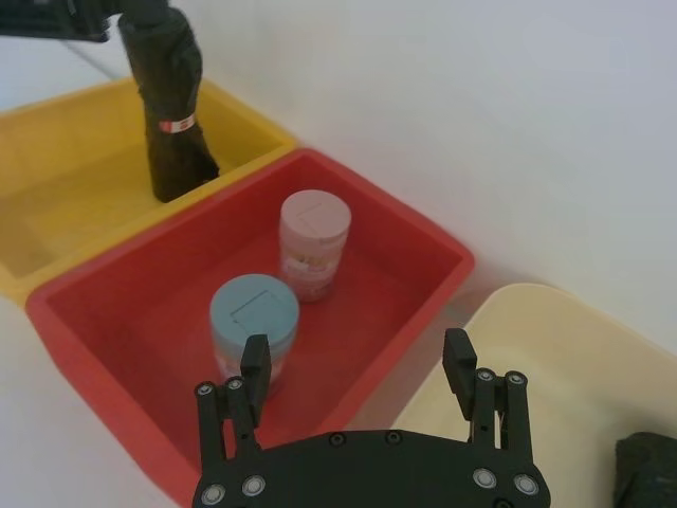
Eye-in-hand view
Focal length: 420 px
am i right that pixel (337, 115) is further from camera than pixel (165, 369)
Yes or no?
yes

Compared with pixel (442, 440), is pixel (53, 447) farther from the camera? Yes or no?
yes

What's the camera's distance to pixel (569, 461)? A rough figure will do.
29 cm

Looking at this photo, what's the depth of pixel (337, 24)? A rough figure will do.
30 cm

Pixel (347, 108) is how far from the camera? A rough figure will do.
34 cm

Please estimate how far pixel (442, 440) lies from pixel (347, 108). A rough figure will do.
28 cm

